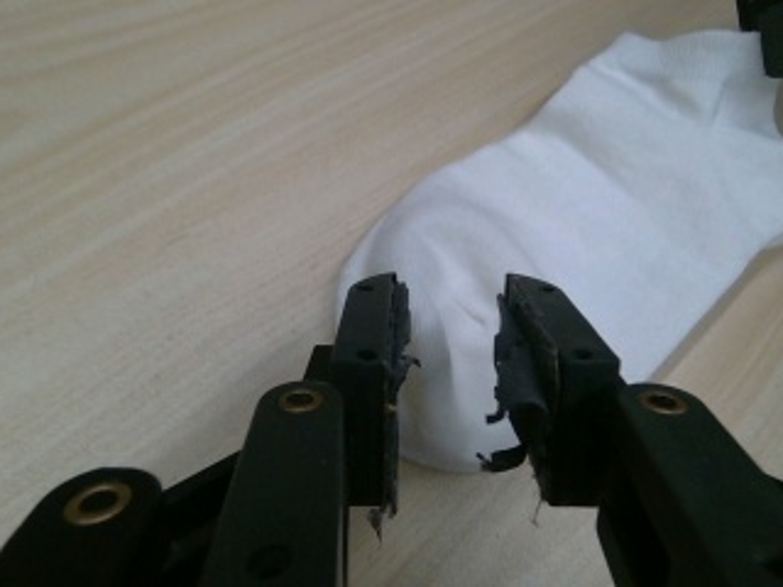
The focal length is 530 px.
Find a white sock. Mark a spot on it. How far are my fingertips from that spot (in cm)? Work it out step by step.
Where the fingertips would meet: pixel (451, 329), depth: about 11.4 cm
White sock: pixel (627, 201), depth: about 15.2 cm
Ahead = object depth - fingertip depth = 15.2 - 11.4 = 3.8 cm
Right of the fingertips: about 5.4 cm
Down from the fingertips: about -3.4 cm
Straight-line distance = sqrt(ahead^2 + right^2 + down^2) = sqrt(3.8^2 + 5.4^2 + (-3.4)^2) = 7.4 cm
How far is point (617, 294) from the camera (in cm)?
13.8
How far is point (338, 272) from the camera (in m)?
0.144
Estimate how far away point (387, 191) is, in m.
0.160
